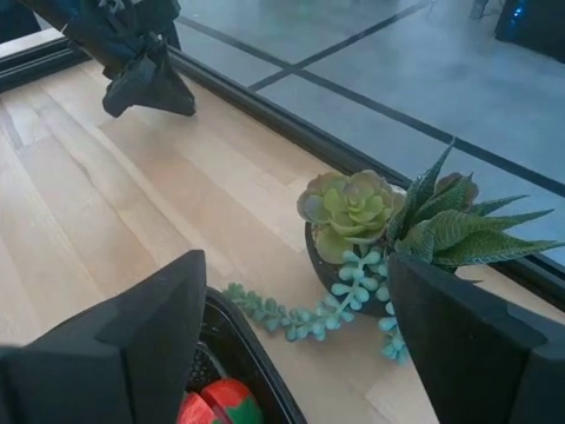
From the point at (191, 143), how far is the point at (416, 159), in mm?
Estimated: 1408 millimetres.
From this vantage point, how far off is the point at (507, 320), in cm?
Looks like 6.7 centimetres.
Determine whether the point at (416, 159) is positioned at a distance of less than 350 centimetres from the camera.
Yes.
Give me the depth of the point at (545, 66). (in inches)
About 83.2 inches.
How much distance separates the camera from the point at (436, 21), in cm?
Maybe 257.6 centimetres.
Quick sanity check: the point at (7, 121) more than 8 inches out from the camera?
Yes.
